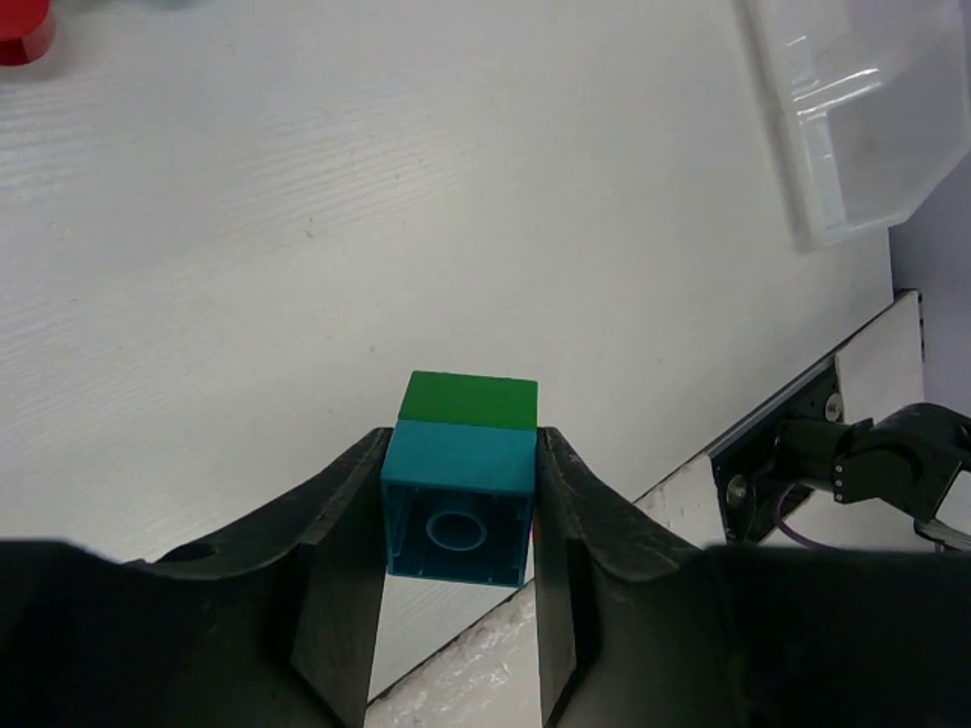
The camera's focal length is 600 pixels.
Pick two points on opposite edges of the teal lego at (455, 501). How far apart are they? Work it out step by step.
Physical span ≈ 4.8 cm
Opposite edges: (448, 581), (468, 376)
Apparent span = √((468 − 448)² + (581 − 376)²) = 206 px
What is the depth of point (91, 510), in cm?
25.8
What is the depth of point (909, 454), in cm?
42.8
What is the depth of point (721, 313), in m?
0.48
